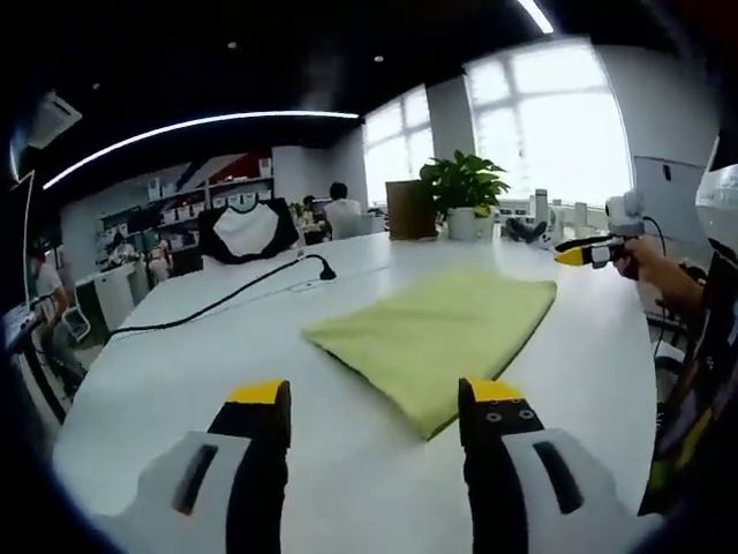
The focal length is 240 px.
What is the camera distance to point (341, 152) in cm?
475.0

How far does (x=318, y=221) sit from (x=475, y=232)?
2.698 metres

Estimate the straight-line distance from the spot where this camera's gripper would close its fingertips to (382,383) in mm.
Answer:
86

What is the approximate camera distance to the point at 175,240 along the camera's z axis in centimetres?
353.0

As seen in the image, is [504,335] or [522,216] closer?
[504,335]

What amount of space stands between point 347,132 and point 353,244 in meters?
4.418

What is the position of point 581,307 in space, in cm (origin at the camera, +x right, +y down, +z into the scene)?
(31.8, 5.2, 27.4)

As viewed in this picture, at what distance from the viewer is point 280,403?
0.274 ft

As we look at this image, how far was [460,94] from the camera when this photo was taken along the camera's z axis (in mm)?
2209

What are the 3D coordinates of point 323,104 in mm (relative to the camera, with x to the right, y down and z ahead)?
(-890, -2804, 3228)

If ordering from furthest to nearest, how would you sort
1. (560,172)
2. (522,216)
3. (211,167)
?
(211,167) > (560,172) > (522,216)

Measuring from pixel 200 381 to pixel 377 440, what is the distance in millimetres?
203

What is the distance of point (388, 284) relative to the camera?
47.0 cm

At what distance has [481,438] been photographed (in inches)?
2.36

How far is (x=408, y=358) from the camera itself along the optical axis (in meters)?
0.235

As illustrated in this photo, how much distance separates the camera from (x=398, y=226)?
3.409ft

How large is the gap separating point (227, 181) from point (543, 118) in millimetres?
5288

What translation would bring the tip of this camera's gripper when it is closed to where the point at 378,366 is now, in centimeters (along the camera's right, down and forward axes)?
(0.4, 3.9, 9.8)

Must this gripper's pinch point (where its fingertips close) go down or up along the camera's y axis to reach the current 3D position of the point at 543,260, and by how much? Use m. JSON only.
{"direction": "up", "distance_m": 0.089}

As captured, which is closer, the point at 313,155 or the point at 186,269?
the point at 186,269

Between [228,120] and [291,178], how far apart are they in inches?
77.25

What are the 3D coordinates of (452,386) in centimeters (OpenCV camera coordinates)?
(6.5, 9.7, 18.7)

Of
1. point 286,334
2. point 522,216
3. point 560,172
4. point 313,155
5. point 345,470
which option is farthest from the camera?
point 313,155

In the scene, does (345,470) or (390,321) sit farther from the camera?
(390,321)

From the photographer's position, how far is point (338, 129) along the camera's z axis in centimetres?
456.1

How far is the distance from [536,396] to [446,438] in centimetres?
8.8

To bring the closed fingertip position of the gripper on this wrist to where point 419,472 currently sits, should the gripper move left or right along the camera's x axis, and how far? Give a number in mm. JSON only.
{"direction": "right", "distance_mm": 29}
